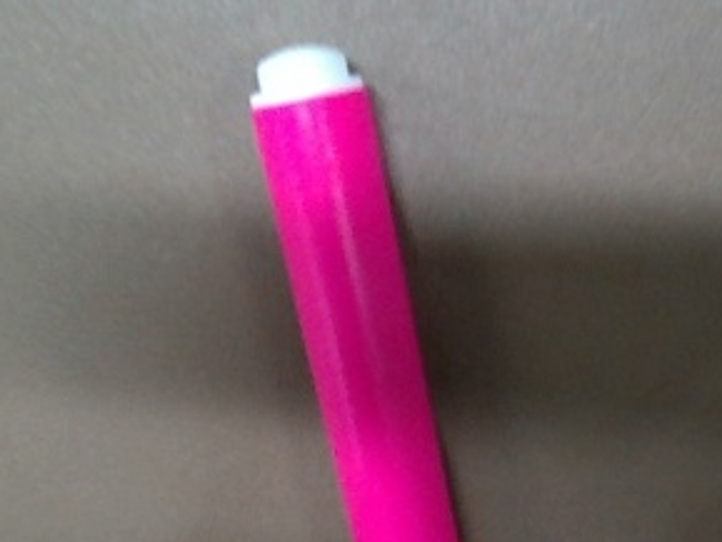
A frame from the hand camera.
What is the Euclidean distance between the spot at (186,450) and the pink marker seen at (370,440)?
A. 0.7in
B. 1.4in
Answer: B
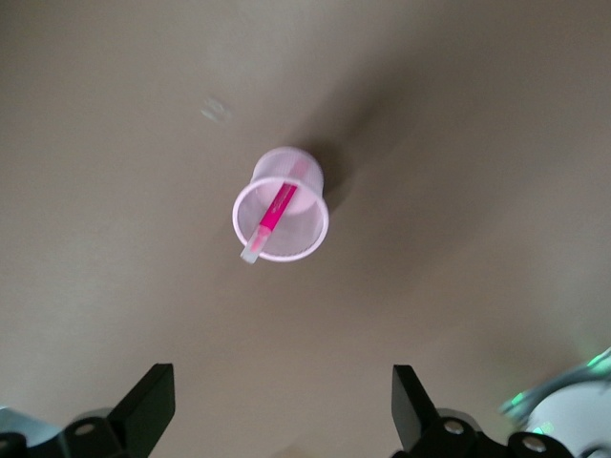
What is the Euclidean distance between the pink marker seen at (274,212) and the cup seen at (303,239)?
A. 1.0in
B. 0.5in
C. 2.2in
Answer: C
